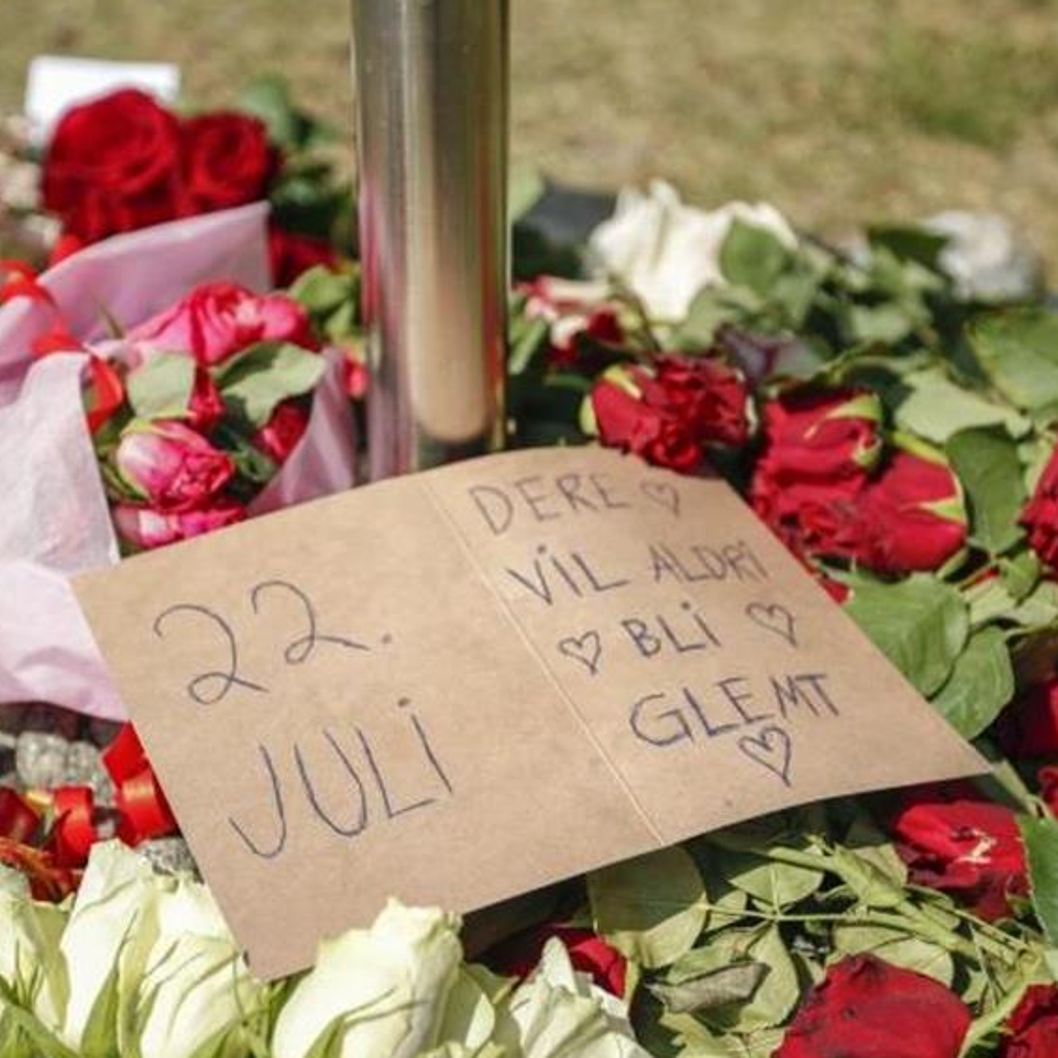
(1) Does the folded brown paper card near x=491, y=686 or the rose bud near x=384, y=1023 sit farther from the camera?
Solution: folded brown paper card
(2) Please report the distance between the lens and the surface at x=665, y=643. Give it in cm. Just the number.
Solution: 67.2
(3) What is the depth value of the surface at x=721, y=873 (cm)? Just the number.
Solution: 65.0
(4) Looking at this photo, what's the depth of the surface at x=203, y=530 (cm)? Just the number.
Solution: 69.1
(5) How far off is the surface at x=461, y=862 from whoever took this picture (cm)? Just the number.
Solution: 61.5
(6) How far is the folded brown paper card near x=491, y=686 away from the rose bud near x=384, y=1023 (cm)? Just the number.
Solution: 12.1
